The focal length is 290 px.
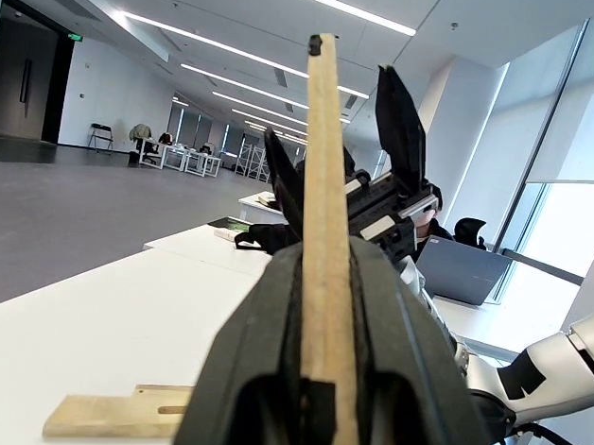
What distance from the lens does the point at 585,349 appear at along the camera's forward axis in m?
0.251

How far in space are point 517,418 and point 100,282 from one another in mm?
701

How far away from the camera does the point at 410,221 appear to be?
6.74 inches

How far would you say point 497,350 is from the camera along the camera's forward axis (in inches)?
30.68

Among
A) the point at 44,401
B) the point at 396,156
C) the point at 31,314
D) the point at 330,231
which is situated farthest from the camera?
the point at 31,314

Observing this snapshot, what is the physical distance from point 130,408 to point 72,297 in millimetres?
300

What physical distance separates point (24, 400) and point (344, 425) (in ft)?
1.418

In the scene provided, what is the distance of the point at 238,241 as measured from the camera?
1.049 m

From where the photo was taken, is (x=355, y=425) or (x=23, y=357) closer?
(x=355, y=425)

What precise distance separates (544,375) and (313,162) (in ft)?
1.119

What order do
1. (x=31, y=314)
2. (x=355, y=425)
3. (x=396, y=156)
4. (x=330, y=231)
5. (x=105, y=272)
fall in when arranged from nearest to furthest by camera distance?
(x=355, y=425), (x=330, y=231), (x=396, y=156), (x=31, y=314), (x=105, y=272)

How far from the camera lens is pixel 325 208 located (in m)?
0.088

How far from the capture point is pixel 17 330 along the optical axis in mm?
415

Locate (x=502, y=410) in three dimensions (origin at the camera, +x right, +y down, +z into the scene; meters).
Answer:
(0.205, 0.188, 0.264)

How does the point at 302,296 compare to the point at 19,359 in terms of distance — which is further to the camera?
the point at 19,359

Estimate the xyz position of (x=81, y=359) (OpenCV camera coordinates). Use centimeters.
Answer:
(-29.2, 18.7, 39.9)

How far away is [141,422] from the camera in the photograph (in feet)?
1.002

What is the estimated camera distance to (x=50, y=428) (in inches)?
11.17

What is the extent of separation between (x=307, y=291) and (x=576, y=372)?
342mm

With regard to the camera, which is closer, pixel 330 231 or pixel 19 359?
pixel 330 231

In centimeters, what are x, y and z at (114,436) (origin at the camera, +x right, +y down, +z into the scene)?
(-18.8, 22.1, 29.5)

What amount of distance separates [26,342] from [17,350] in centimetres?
1.8

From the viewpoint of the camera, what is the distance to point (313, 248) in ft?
0.263
